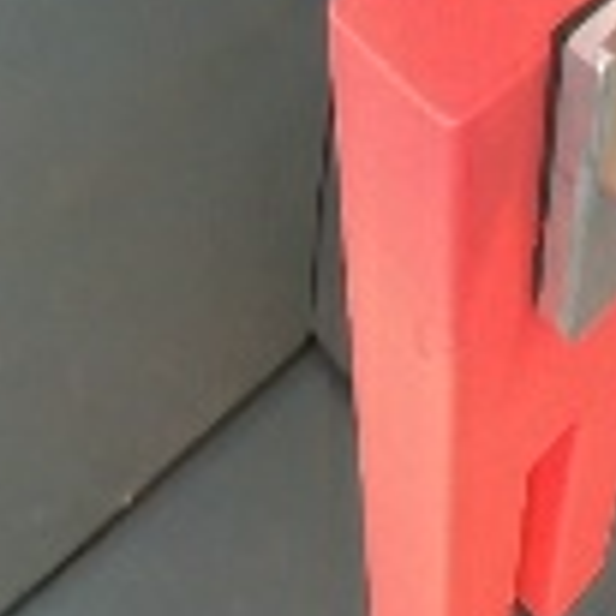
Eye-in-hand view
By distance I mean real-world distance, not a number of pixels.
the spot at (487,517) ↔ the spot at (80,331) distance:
277 mm.
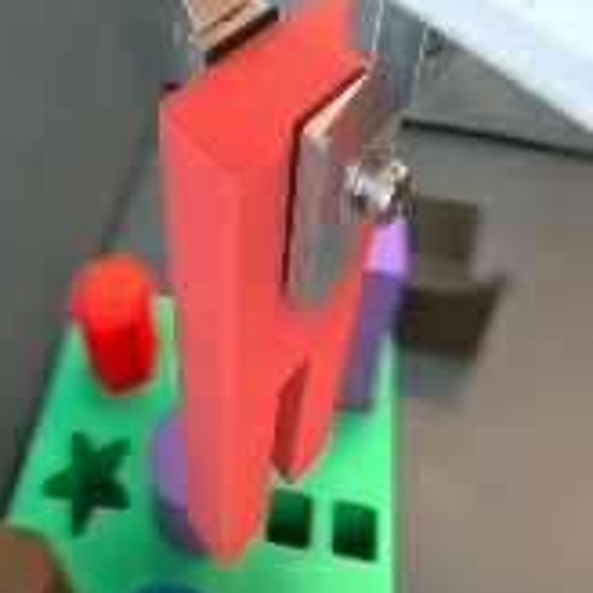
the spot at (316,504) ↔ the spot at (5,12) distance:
401 mm.
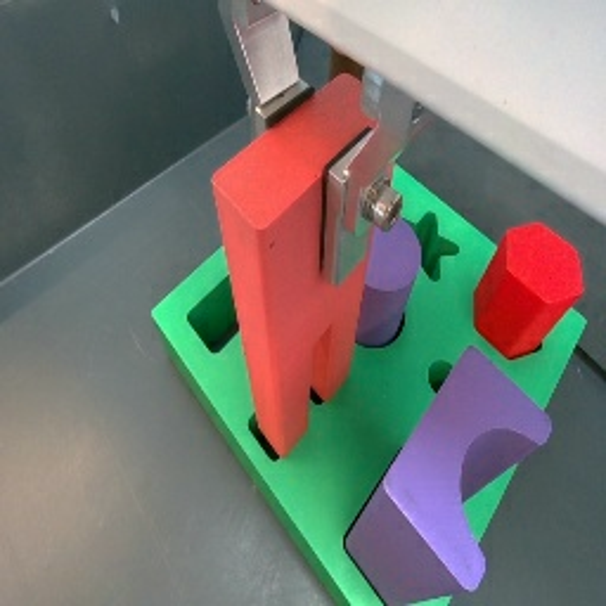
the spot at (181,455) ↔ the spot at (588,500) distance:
298 mm.
